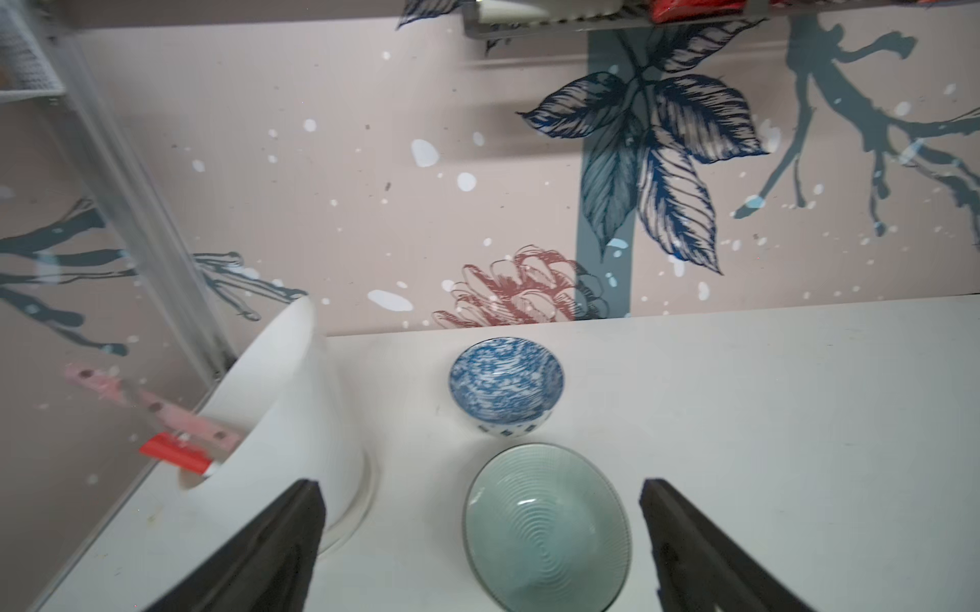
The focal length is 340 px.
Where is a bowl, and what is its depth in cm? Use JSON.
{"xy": [547, 529], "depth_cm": 26.1}
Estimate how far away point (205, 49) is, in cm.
36.0
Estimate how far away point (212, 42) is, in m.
0.36
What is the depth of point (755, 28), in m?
0.39
